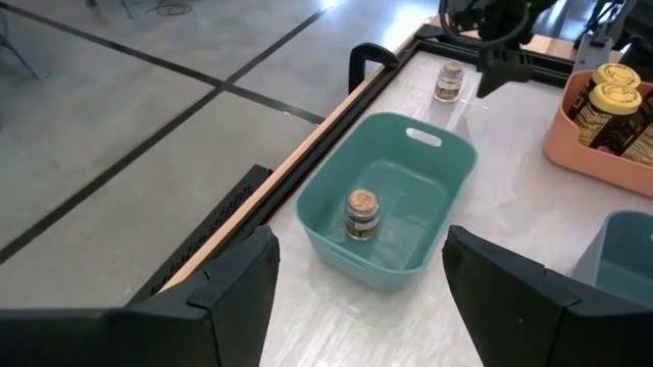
The small brown-topped jar located at <361, 208> and the yellow-lidded jar located at <613, 103>, which one is more close to the robot fingers? small brown-topped jar
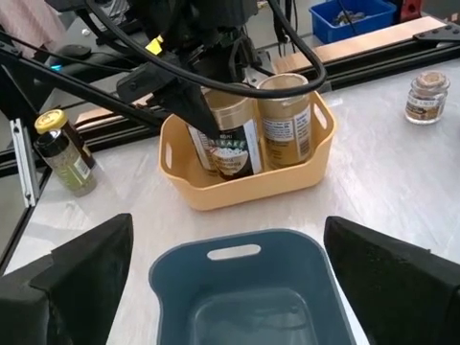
The jar located at <430, 84> and the orange bin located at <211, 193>, which one is more close to the robot fingers? orange bin
